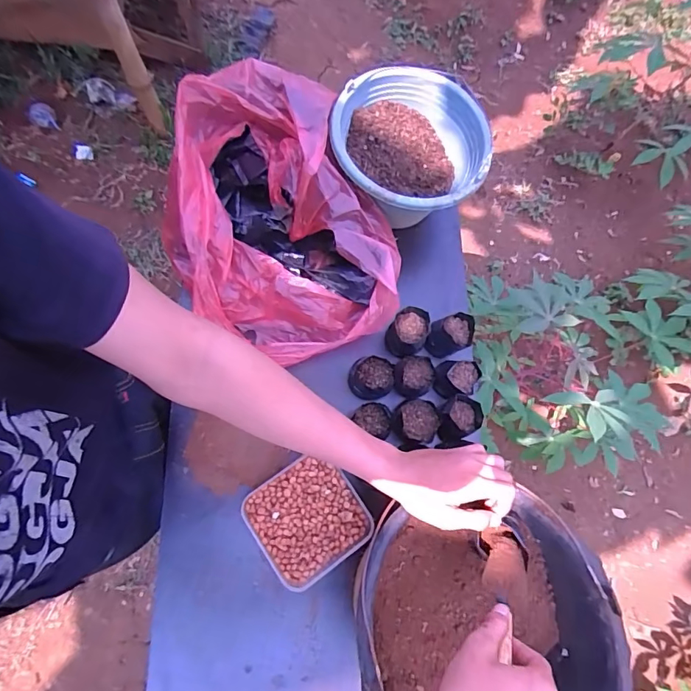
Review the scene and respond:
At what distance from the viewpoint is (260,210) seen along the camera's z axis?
797mm

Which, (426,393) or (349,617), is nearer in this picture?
(349,617)

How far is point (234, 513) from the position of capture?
0.673 meters

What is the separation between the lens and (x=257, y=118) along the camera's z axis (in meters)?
0.698

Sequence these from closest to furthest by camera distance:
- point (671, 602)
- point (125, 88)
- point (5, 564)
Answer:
point (5, 564), point (671, 602), point (125, 88)

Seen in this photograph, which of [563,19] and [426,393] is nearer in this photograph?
[426,393]

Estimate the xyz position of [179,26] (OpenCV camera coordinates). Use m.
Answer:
(-0.606, -1.164, 1.650)

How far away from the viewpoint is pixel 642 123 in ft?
6.169

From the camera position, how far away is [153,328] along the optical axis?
0.316 metres

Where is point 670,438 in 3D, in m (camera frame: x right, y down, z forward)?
(1.164, 0.333, 1.619)

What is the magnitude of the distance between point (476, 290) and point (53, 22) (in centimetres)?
149.6

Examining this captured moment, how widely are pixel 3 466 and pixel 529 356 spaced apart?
1497mm

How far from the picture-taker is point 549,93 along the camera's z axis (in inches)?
79.37

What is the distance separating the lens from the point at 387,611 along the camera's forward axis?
1.669ft

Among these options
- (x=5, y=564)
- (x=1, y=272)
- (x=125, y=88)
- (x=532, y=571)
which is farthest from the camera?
(x=125, y=88)

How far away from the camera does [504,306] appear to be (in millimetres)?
1153

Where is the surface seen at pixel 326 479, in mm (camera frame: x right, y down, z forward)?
(-28, 198, 666)

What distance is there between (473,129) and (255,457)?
64.2cm

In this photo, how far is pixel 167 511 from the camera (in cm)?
66.4

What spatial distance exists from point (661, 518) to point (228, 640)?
1.538 metres

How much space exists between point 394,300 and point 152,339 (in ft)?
1.411

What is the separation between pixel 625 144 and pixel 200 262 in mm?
1949

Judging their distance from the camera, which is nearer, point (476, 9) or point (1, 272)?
point (1, 272)
